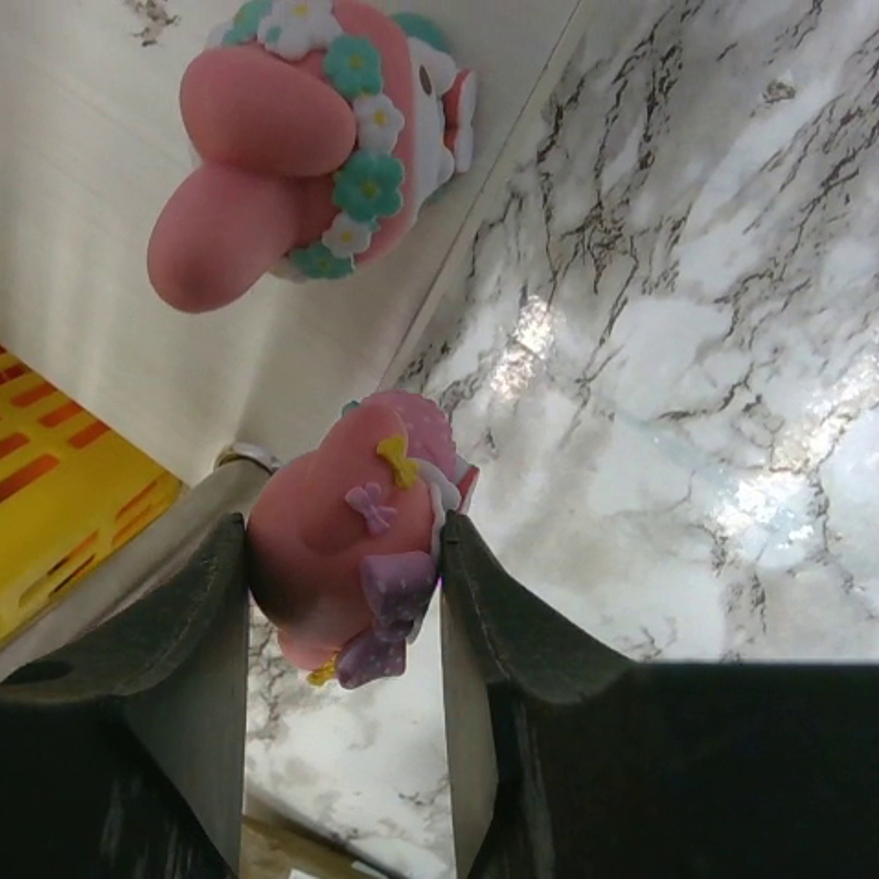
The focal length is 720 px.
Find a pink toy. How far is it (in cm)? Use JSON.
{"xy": [344, 525], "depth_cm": 12.9}
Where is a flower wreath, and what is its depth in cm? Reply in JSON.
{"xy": [291, 24], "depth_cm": 10.3}
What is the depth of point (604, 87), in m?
0.19
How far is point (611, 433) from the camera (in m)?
0.24
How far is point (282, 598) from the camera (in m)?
0.13
